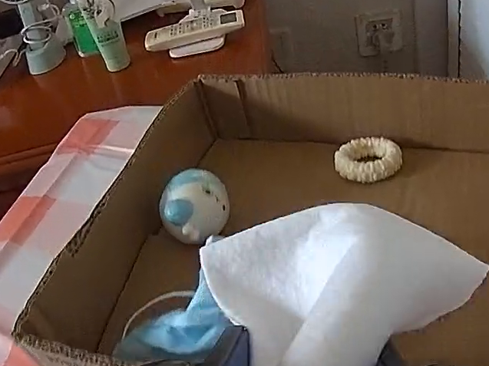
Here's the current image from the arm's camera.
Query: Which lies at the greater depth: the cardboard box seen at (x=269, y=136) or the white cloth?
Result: The cardboard box
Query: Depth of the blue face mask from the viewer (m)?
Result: 0.270 meters
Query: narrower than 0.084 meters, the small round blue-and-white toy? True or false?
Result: True
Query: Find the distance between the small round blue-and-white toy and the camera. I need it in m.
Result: 0.357 meters
